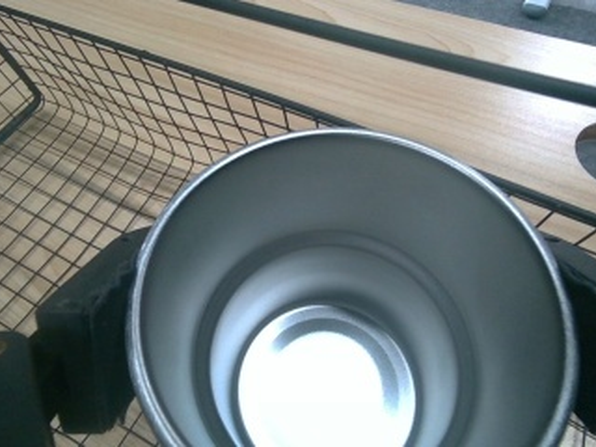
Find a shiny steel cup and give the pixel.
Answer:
[341, 231]

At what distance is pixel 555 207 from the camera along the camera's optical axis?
115 mm

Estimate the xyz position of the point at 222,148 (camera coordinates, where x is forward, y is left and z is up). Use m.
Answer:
(0.234, 0.044, 0.044)

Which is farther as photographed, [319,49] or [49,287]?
[319,49]

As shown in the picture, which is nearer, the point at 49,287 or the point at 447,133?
the point at 49,287

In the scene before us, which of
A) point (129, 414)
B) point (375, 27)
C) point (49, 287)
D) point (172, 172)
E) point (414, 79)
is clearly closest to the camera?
point (129, 414)

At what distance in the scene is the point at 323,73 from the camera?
260 millimetres

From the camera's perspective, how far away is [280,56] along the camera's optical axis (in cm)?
27.2

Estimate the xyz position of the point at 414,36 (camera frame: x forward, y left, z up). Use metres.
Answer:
(0.275, -0.079, 0.128)

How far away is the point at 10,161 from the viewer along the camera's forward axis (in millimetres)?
240

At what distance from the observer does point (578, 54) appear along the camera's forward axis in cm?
25.6

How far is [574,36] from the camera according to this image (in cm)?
123.4

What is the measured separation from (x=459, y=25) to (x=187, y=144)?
0.663 feet

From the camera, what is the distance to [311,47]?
0.900 ft

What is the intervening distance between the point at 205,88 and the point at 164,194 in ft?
0.279

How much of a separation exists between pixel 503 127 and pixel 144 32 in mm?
252

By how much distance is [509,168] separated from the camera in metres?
0.215

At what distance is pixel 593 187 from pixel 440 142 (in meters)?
0.079
